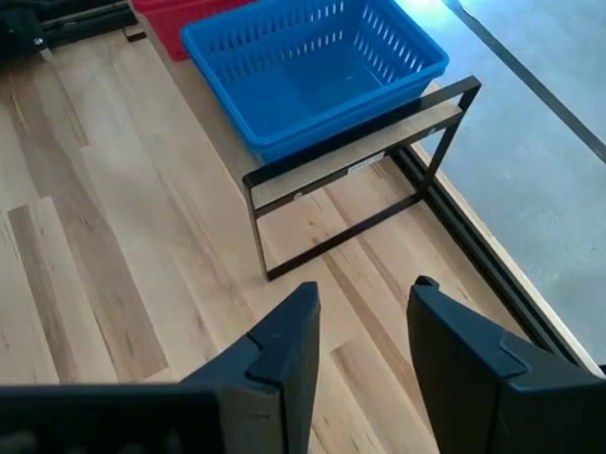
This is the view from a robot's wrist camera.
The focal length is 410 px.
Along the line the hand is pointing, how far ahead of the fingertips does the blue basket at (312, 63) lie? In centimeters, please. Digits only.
28.5
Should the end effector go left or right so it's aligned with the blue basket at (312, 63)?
left
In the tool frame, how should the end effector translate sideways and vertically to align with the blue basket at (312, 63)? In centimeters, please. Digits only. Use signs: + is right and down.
[-2.7, -6.5]
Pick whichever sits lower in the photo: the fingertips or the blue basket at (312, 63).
the fingertips
